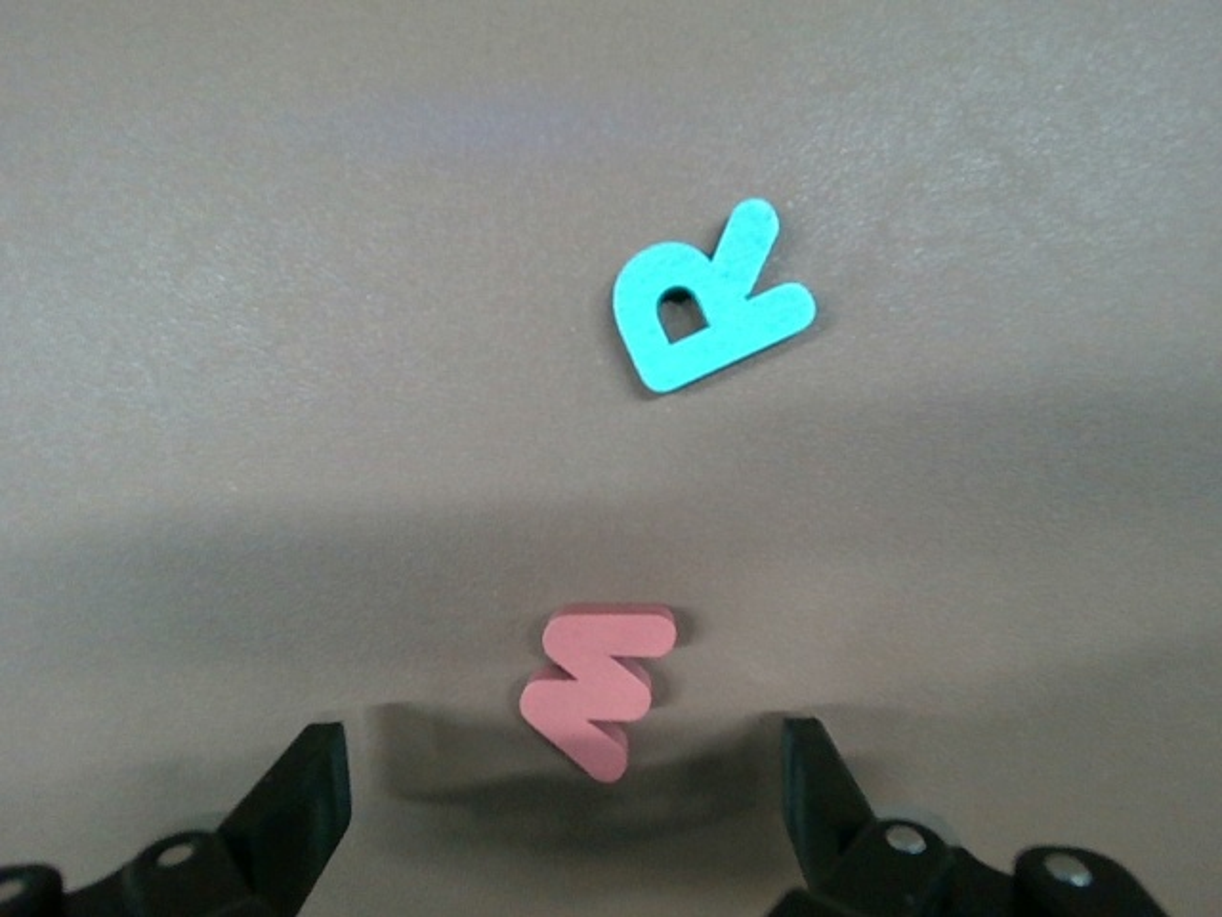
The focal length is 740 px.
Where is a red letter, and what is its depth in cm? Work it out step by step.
Pixel: (600, 686)
Edge pixels: (564, 753), (620, 609)
Size in the image = sqrt((620 - 564)^2 + (753 - 609)^2) = 155 px
True size: about 3.2 cm
Depth = focal length * true size / size in the image = 740 * 3.2 / 155 = 15.3 cm
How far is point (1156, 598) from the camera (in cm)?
14.3
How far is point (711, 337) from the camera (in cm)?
13.5
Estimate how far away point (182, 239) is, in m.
0.146
